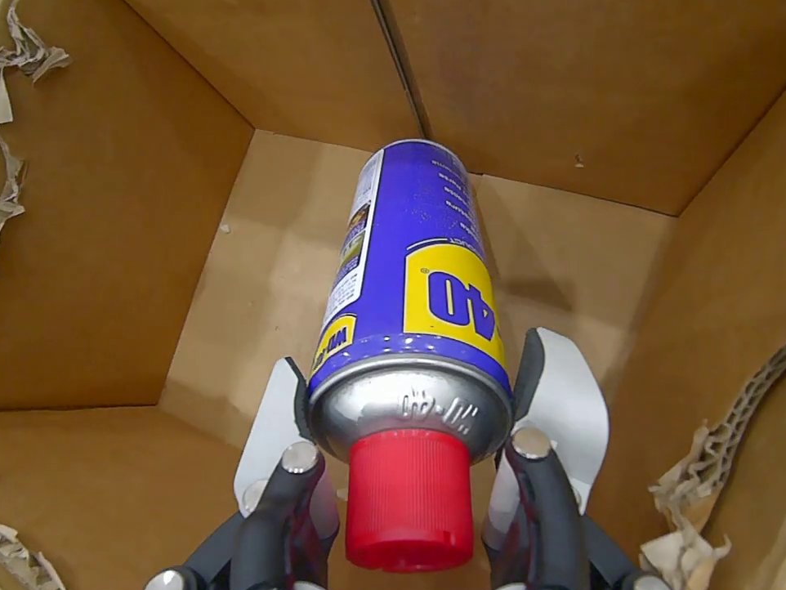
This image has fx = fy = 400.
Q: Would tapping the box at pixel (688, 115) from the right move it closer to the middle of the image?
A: Yes.
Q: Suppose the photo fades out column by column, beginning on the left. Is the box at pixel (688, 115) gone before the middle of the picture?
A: No.
